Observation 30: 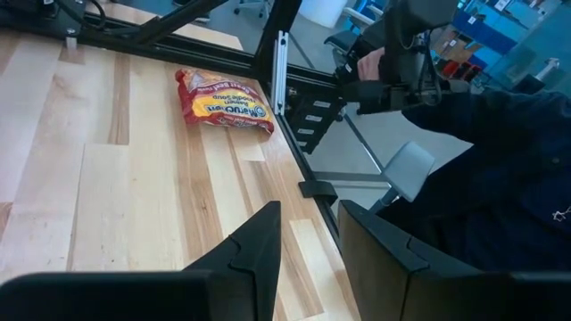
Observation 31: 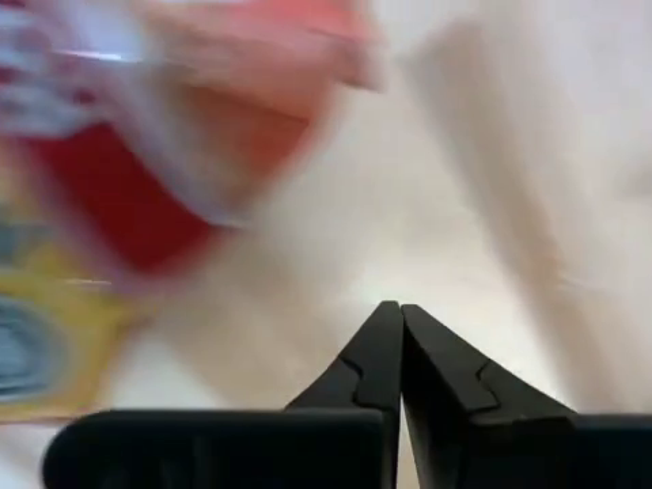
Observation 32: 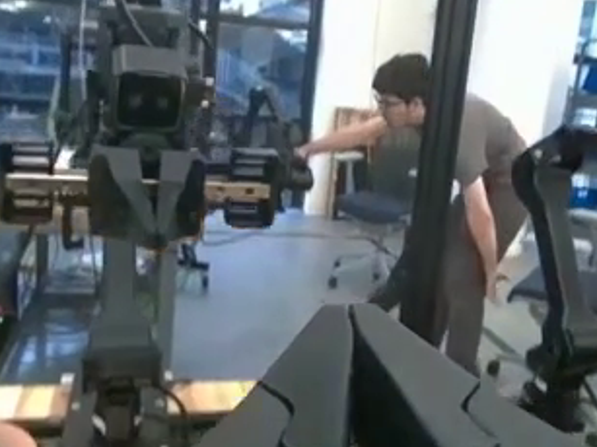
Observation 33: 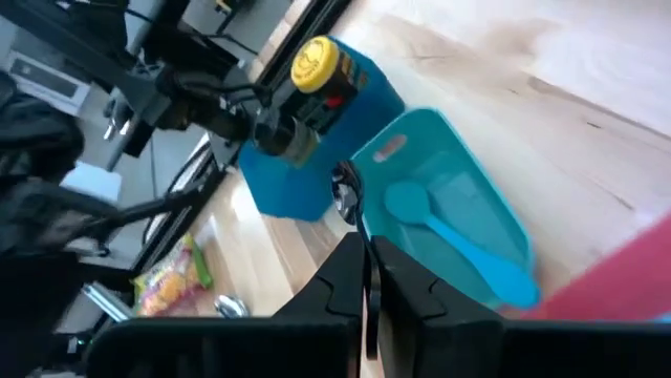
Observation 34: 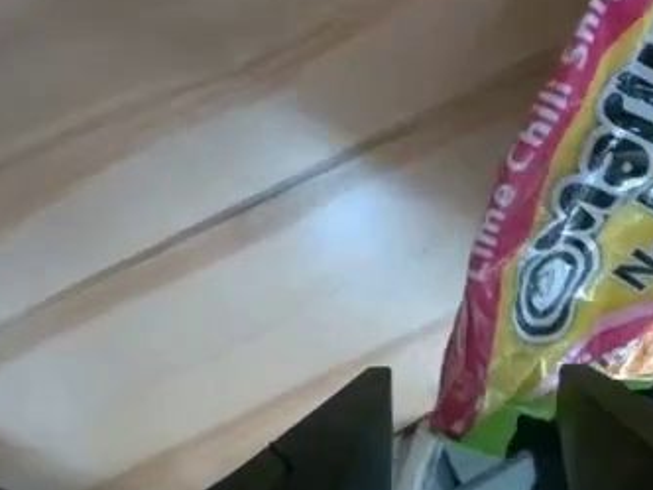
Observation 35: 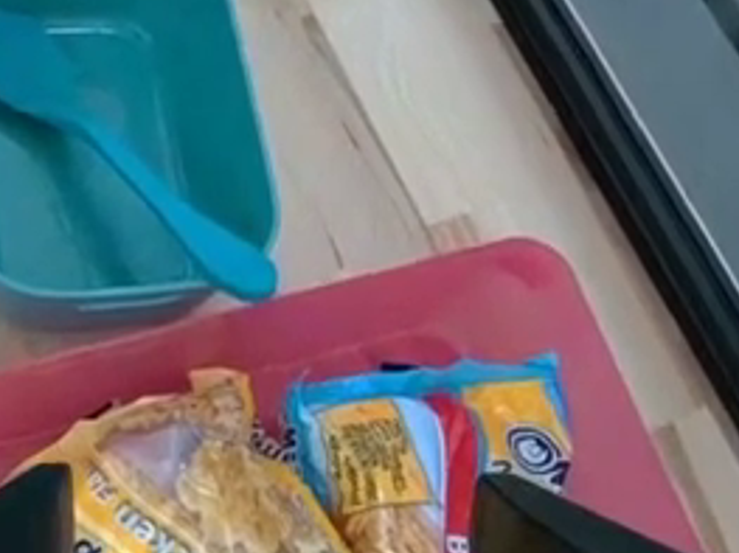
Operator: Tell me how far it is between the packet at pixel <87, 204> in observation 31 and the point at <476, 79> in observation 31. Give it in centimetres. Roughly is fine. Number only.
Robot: 10
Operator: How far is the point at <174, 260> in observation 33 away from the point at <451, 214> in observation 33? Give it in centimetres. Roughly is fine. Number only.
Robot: 43
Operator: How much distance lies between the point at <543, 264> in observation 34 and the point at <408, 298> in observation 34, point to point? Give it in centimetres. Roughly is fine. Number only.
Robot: 7
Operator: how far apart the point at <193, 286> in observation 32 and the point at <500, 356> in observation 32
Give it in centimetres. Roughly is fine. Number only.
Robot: 180
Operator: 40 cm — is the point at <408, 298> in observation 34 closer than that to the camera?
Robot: Yes.
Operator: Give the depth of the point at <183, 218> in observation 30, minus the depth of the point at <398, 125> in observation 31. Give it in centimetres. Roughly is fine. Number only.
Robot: 19
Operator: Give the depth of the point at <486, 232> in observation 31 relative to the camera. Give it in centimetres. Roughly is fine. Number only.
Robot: 13
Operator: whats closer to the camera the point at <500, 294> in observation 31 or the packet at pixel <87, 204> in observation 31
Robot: packet at pixel <87, 204> in observation 31
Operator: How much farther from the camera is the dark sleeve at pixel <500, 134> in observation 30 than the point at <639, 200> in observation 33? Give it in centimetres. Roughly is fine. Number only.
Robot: 45
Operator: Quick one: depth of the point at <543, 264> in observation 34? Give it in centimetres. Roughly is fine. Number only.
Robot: 11
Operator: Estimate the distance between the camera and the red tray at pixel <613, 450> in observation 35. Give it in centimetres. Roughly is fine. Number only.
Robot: 33
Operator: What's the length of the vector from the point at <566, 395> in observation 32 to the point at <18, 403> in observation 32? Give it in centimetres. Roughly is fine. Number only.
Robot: 76
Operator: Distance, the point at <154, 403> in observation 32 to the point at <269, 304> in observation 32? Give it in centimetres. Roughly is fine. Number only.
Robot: 281
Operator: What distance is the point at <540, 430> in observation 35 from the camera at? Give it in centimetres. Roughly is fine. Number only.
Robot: 34
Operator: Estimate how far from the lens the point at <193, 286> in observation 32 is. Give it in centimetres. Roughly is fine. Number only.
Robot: 380
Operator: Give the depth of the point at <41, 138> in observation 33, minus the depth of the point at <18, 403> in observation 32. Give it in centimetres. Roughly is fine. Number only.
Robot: -55
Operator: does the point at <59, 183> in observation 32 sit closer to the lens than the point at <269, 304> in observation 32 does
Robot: Yes.
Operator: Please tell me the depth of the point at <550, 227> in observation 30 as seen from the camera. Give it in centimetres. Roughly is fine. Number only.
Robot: 57
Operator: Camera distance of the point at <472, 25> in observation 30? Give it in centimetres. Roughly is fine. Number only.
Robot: 470
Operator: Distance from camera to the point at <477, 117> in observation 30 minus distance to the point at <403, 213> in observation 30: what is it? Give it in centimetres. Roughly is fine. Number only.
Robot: -17
